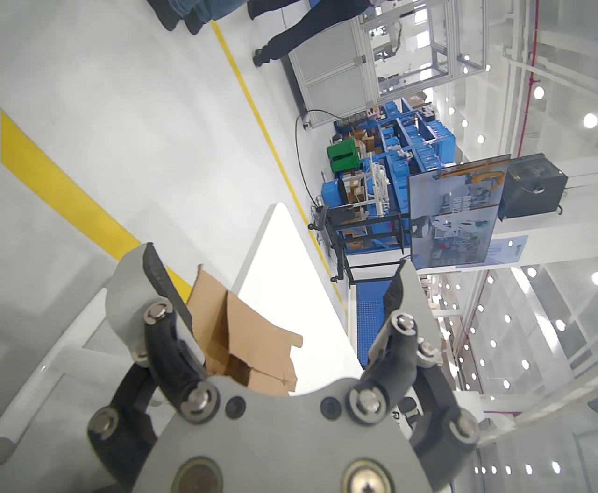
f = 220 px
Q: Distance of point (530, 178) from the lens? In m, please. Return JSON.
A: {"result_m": 2.605}
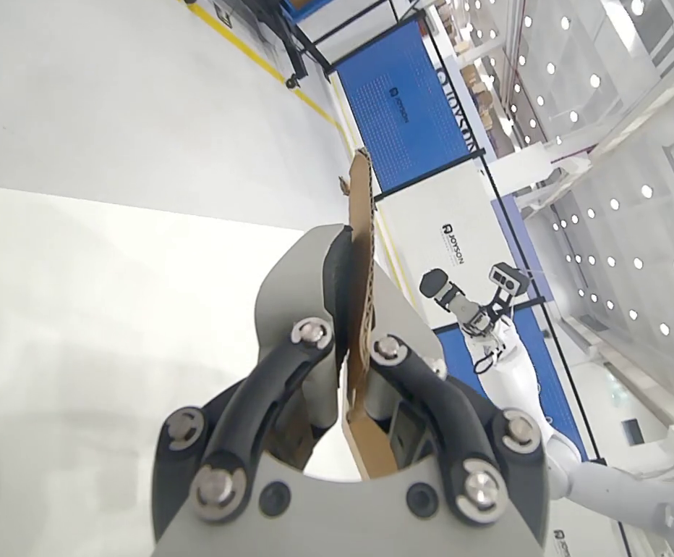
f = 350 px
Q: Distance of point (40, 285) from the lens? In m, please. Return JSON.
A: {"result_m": 0.235}
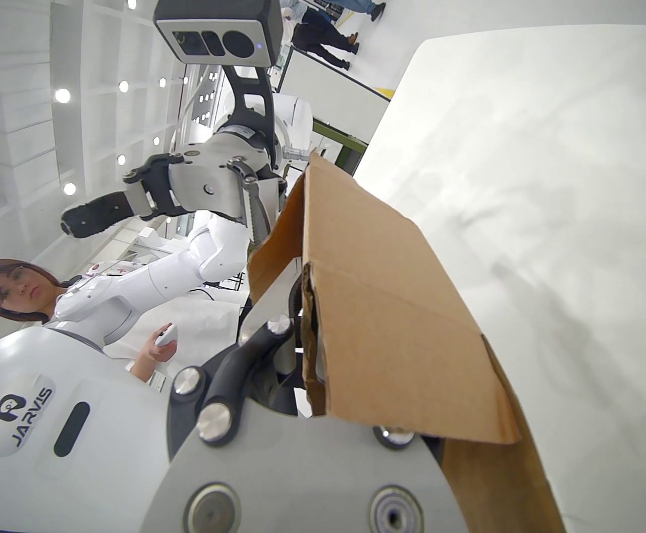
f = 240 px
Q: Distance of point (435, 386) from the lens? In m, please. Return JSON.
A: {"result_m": 0.068}
